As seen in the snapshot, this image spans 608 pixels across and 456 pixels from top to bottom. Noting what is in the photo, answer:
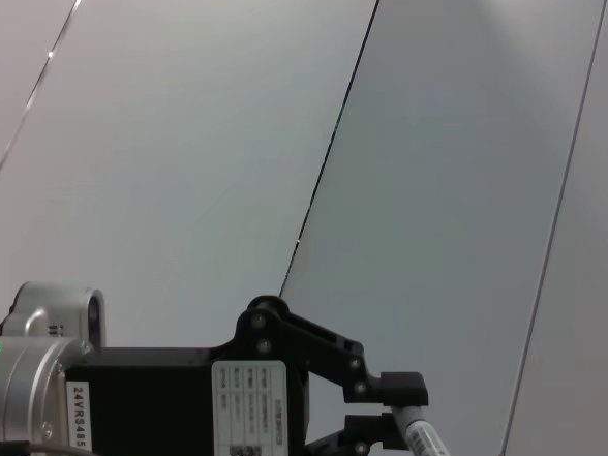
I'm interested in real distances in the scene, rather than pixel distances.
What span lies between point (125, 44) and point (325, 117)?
313 mm

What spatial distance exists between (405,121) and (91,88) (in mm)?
402

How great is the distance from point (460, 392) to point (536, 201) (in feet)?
0.695

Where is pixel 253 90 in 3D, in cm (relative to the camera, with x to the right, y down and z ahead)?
(-7.0, -19.2, 87.4)

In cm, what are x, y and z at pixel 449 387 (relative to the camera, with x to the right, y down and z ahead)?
(14.9, 16.3, 64.2)

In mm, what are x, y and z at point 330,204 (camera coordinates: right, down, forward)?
(38, -35, 905)

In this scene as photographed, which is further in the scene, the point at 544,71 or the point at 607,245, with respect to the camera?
the point at 544,71

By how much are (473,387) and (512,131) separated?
0.947 ft

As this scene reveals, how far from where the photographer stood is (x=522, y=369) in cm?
59.0

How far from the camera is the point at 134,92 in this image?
2.541 ft

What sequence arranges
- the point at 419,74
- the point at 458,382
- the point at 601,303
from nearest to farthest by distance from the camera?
the point at 601,303
the point at 458,382
the point at 419,74

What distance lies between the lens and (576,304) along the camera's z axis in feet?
1.889

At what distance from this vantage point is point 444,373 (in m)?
0.653

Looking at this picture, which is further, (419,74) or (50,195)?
(419,74)

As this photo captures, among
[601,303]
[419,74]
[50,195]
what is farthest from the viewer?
[419,74]

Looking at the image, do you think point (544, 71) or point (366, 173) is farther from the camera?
point (366, 173)

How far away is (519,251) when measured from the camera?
0.642 metres

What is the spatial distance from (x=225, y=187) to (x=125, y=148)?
5.67 inches

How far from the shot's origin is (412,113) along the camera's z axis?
84.7cm

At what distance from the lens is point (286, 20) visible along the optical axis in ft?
2.976

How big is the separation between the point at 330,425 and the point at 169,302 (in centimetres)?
25.3

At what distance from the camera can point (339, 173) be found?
919 millimetres

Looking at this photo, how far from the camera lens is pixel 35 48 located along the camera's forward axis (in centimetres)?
70.6
